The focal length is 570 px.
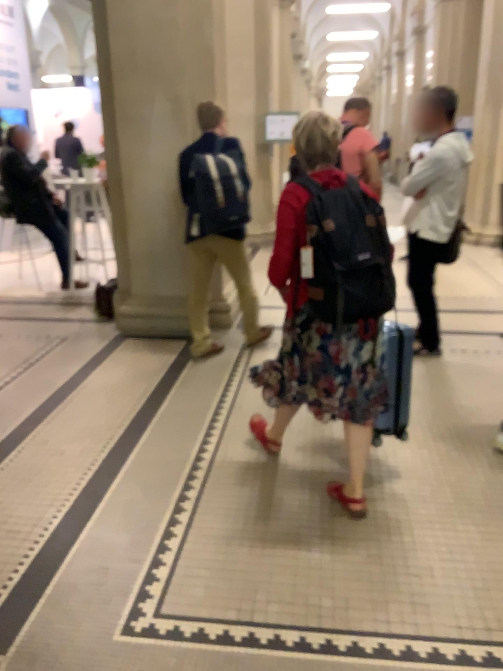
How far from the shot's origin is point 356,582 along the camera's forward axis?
1.98 meters

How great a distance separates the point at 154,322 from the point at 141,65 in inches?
74.2

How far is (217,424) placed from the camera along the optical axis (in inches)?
122

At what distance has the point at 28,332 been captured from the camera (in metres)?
4.56

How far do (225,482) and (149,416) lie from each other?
0.80m

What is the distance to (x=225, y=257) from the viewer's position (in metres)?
3.84

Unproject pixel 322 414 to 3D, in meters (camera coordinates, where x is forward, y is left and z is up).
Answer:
(2.29, -0.28, -0.33)

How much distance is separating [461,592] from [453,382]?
1.82 meters

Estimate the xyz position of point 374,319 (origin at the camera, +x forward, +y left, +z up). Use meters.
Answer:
(2.04, -0.44, 0.05)

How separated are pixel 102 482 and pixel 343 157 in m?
2.28

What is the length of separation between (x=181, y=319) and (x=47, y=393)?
1.29 meters

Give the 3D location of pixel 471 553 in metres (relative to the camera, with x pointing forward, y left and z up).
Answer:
(2.12, -0.82, -0.82)

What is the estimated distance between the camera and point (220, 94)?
175 inches

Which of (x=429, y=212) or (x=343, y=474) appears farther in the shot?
(x=429, y=212)

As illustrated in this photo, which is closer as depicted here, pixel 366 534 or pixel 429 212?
pixel 366 534

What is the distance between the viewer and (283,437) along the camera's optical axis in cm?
288

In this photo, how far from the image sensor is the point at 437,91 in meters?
3.54

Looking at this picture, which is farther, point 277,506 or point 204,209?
point 204,209

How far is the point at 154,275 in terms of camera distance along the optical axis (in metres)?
4.48

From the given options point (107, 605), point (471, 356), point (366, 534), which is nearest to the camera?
point (107, 605)

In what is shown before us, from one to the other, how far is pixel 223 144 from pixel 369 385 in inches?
80.9

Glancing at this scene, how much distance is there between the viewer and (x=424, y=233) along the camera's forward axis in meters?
3.68

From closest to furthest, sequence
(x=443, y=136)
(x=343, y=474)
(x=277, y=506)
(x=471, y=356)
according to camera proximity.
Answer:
1. (x=277, y=506)
2. (x=343, y=474)
3. (x=443, y=136)
4. (x=471, y=356)
